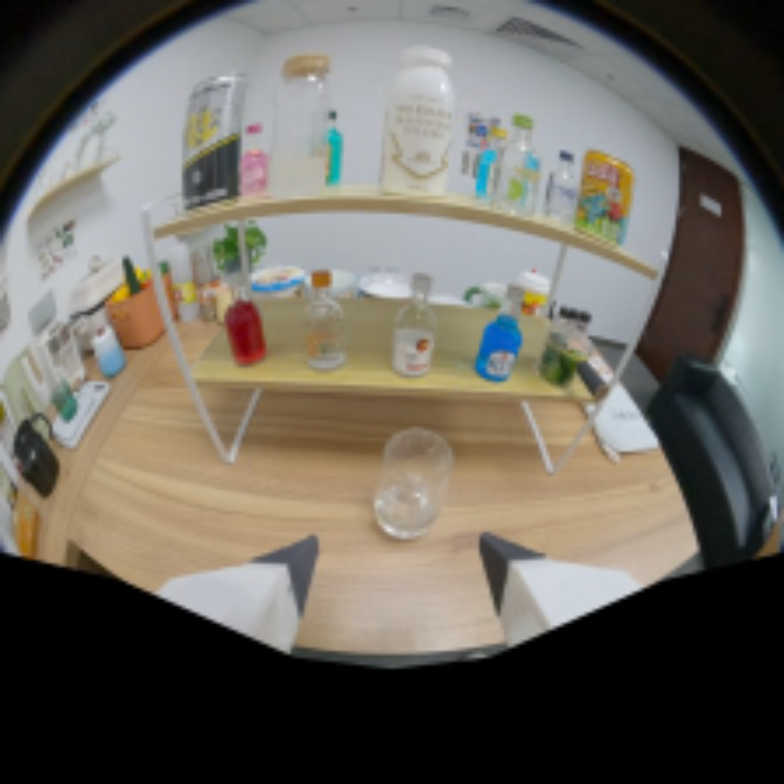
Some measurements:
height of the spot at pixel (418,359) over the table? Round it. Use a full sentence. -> The spot at pixel (418,359) is 0.18m above the table.
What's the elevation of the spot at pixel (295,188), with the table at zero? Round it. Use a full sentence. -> Relative to the table, the height of the spot at pixel (295,188) is 0.34m.
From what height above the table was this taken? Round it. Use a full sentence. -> The camera is 0.35m above the table.
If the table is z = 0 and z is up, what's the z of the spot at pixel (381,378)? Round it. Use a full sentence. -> Relative to the table, the height of the spot at pixel (381,378) is 0.16m.
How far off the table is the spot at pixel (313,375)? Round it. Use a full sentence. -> The spot at pixel (313,375) is 0.16m above the table.
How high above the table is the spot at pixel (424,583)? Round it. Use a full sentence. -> Relative to the table, the height of the spot at pixel (424,583) is 0.00m.
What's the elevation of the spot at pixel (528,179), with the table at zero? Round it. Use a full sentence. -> The spot at pixel (528,179) is 0.36m above the table.
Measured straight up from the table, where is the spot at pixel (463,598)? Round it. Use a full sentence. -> Measured up from the table, the spot at pixel (463,598) is at 0.00m.
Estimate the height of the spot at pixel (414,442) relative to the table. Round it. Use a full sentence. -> Relative to the table, the height of the spot at pixel (414,442) is 0.12m.
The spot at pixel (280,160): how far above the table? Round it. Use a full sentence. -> Measured up from the table, the spot at pixel (280,160) is at 0.36m.
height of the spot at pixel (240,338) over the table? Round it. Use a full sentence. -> Relative to the table, the height of the spot at pixel (240,338) is 0.20m.
